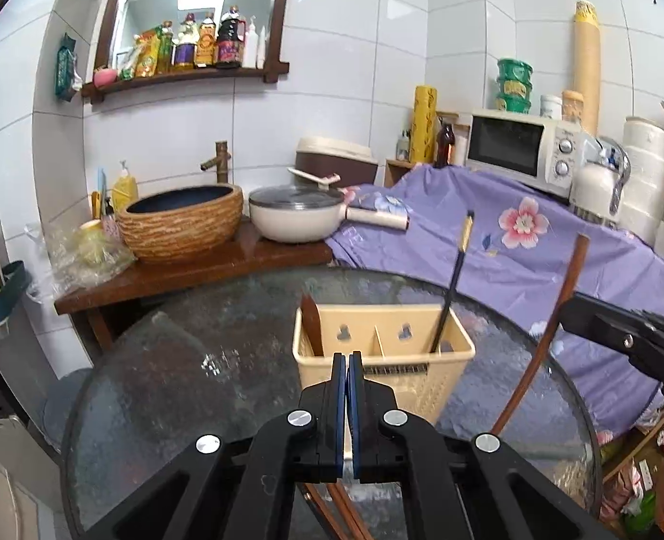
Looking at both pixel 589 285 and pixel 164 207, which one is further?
pixel 164 207

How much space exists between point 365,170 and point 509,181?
1.673ft

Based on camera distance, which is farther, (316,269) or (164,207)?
(164,207)

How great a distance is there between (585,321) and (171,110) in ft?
3.854

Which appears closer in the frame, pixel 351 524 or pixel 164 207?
pixel 351 524

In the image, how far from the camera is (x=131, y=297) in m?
0.603

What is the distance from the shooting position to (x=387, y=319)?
0.271 metres

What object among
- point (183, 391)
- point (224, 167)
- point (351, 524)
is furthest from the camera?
point (224, 167)

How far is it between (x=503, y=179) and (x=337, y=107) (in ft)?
2.352

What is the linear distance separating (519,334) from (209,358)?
0.546m

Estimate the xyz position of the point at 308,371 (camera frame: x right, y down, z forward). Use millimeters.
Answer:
(-18, 74, 207)

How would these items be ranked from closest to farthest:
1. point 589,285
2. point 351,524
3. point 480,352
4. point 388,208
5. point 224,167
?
1. point 351,524
2. point 480,352
3. point 589,285
4. point 388,208
5. point 224,167

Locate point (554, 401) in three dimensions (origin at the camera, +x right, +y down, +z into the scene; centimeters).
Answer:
(33.2, 19.5, 31.6)

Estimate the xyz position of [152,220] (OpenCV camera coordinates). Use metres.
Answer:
(-0.428, -0.120, 0.603)

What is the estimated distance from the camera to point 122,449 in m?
0.241

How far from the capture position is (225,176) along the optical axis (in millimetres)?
957

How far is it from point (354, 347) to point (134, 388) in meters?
0.330

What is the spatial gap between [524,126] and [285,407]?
1036 mm

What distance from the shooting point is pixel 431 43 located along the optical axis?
107.8 centimetres

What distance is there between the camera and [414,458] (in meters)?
0.058

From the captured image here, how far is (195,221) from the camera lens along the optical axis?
653 mm

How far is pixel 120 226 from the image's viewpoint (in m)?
0.637

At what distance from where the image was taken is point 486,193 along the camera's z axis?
0.858 metres
